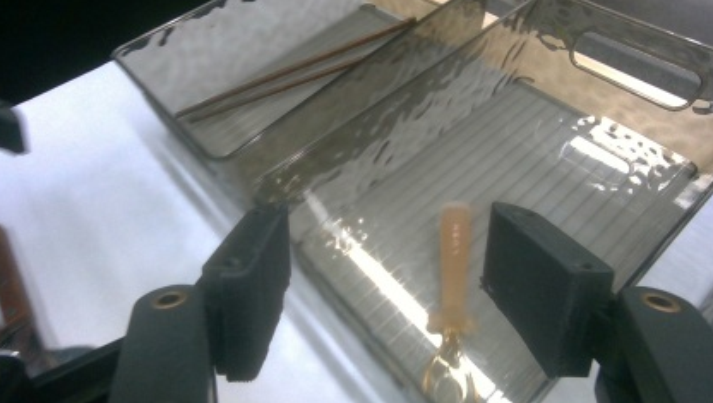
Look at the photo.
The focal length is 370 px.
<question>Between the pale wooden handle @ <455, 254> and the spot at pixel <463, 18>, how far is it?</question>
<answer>187 millimeters.</answer>
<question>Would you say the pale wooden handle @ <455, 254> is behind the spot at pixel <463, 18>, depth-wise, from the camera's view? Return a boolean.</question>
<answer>False</answer>
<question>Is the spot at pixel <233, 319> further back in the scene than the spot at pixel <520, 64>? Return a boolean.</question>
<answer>False</answer>
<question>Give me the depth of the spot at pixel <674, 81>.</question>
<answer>242 millimeters.</answer>
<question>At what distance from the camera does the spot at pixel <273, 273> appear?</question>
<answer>82 millimeters.</answer>
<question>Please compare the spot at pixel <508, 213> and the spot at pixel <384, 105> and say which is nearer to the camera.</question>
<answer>The spot at pixel <508, 213>.</answer>
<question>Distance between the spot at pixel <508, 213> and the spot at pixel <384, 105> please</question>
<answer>147 millimeters.</answer>
